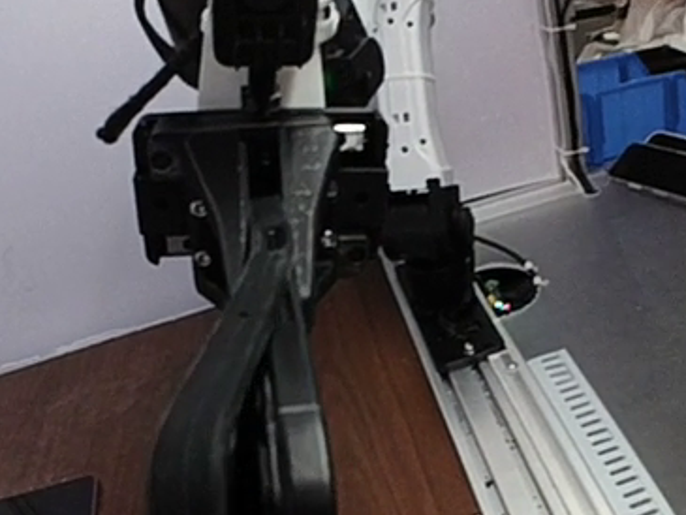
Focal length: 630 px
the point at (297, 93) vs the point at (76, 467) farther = The point at (76, 467).
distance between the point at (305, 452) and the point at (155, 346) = 27.8 inches.
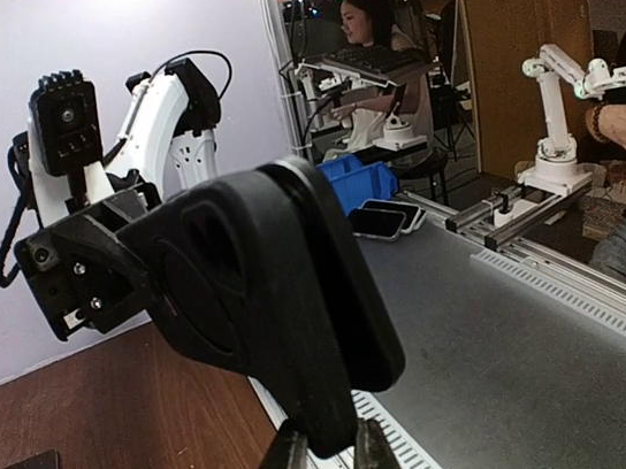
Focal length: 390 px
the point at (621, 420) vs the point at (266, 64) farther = The point at (266, 64).
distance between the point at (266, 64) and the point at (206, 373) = 23.1 inches.
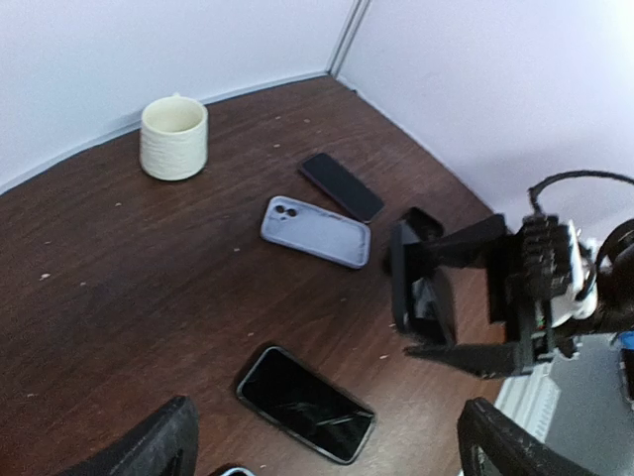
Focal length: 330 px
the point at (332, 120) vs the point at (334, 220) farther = The point at (332, 120).
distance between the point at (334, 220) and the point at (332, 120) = 10.8 inches.
